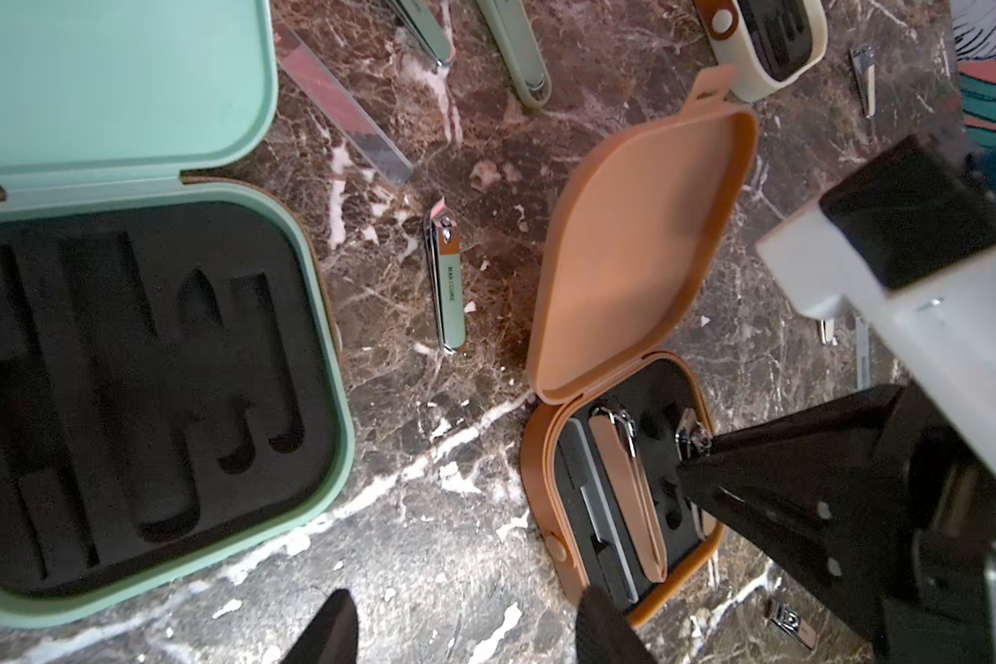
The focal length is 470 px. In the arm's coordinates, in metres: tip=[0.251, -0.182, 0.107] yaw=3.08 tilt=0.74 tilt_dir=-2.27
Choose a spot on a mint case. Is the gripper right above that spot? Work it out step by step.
Mint case: pixel (344, 435)
Going straight down, the gripper lands at: (344, 514)
Gap right in the picture ≈ -0.006 m
Gap up in the picture ≈ 0.029 m
Picture right, in the arm's axes = (cos(yaw), sin(yaw)) = (cos(3.08), sin(3.08)) = (-0.998, 0.062)
Picture up, in the arm's axes = (-sin(yaw), cos(yaw)) = (-0.062, -0.998)
Move = gap right × picture right + gap up × picture up = -0.006 × (-0.998, 0.062) + 0.029 × (-0.062, -0.998) = (0.004, -0.029) m
Goal = tip + move = (0.251, -0.182) + (0.004, -0.029) = (0.255, -0.211) m
Length of the move = √(0.004² + (-0.029)²) = 0.029 m
Lined up (within 0.02 m)? 0.029 ≥ 0.02, so no
